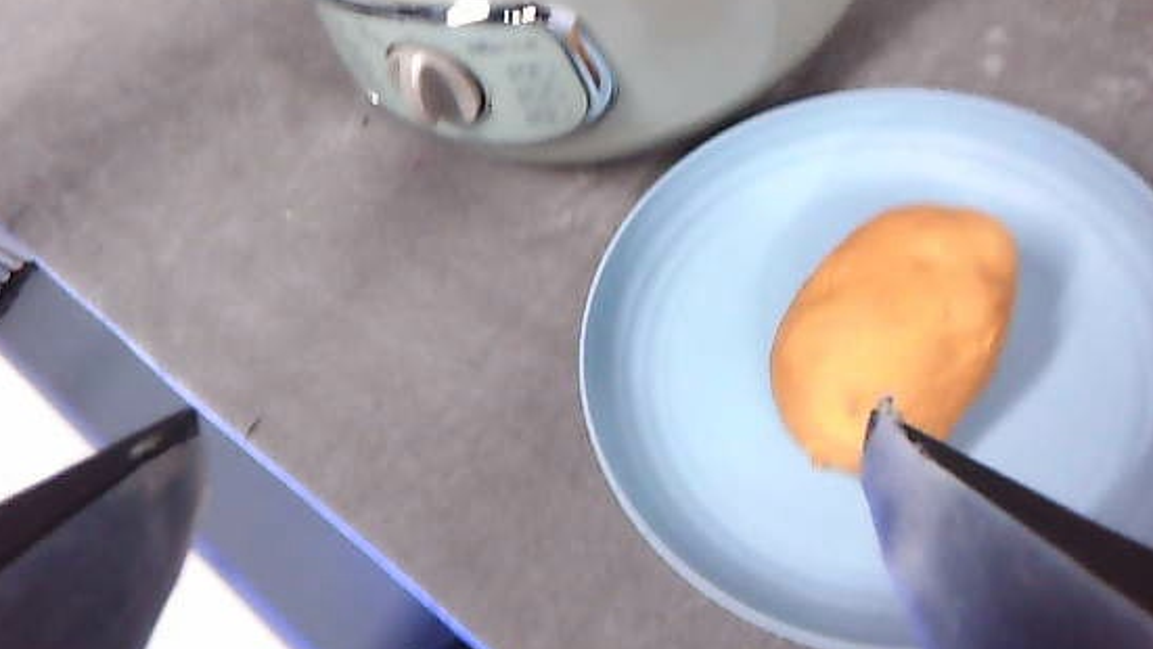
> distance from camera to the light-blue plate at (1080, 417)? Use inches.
Approx. 11.7 inches.
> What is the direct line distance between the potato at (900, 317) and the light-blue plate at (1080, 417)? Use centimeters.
Approx. 7.7 centimeters.
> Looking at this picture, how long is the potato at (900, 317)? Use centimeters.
Approx. 9.0 centimeters.
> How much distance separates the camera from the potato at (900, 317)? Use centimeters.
Approx. 27.5 centimeters.
